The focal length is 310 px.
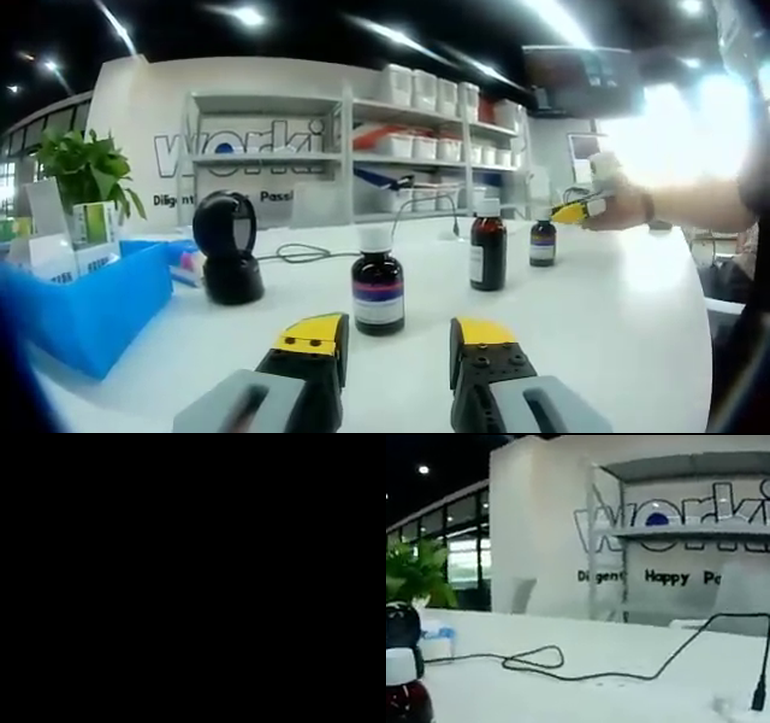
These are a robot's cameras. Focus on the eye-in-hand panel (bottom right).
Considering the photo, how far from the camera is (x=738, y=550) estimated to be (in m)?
2.225

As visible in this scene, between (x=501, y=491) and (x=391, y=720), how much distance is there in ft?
11.033

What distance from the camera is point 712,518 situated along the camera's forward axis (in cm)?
234.4

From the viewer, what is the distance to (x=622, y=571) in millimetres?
2706

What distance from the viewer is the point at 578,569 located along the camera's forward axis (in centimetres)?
301.4

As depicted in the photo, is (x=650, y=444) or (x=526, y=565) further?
(x=526, y=565)

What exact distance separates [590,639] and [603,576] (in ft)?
6.678

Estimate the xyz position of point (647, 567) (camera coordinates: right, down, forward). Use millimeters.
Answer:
(596, -106, 2636)

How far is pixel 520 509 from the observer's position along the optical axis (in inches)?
122.60

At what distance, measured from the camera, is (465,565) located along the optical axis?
448.8 cm

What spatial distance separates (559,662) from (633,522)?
7.520 feet

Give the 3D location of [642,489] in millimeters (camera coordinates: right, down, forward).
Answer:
(579, -816, 2655)

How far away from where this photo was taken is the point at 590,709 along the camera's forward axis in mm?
365

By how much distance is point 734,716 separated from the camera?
30.7cm

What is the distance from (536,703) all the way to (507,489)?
10.309ft

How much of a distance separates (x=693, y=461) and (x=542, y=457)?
165.2cm

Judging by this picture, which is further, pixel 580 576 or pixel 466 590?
pixel 466 590

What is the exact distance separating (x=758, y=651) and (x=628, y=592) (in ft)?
6.832

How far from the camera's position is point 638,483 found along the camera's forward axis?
8.761 ft

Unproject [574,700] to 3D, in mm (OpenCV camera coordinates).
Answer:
(-4, 164, 394)

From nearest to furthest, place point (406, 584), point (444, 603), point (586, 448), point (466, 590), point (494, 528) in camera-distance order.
point (406, 584)
point (444, 603)
point (586, 448)
point (494, 528)
point (466, 590)

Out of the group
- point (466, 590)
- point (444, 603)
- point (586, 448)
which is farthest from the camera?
point (466, 590)

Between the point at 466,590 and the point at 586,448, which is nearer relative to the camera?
the point at 586,448
